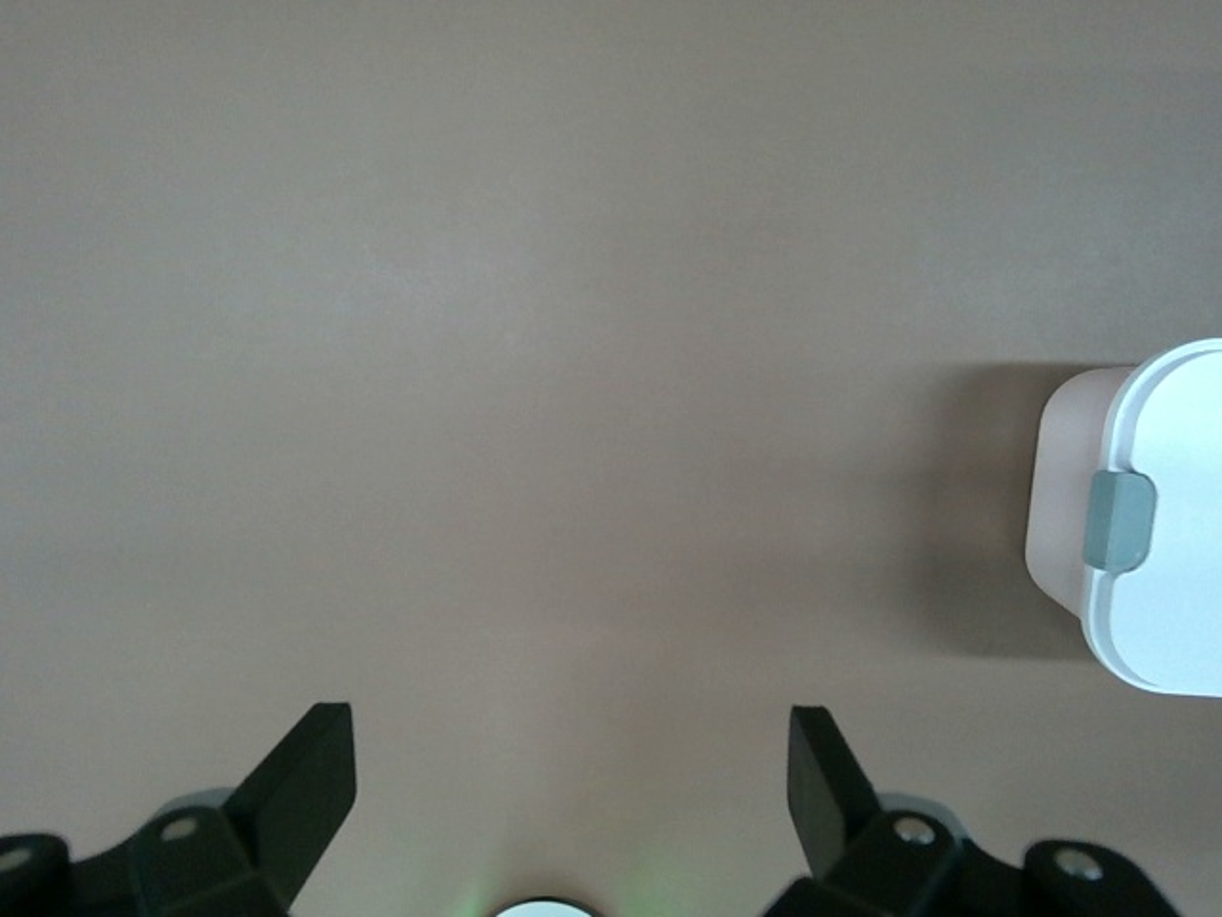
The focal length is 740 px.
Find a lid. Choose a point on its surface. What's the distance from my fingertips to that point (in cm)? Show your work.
Where the fingertips would meet: at (570, 746), depth ≈ 16.4 cm
Lid: at (1152, 553), depth ≈ 47.9 cm
Ahead = object depth - fingertip depth = 47.9 - 16.4 = 31.5 cm
Right of the fingertips ≈ 36.0 cm
Down from the fingertips ≈ -0.6 cm
Total distance = √(ahead² + right² + down²) = √(31.5² + 36.0² + (-0.6)²) = 47.8 cm
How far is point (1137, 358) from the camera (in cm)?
61.1
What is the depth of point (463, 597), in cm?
65.8
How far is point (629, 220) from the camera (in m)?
0.606
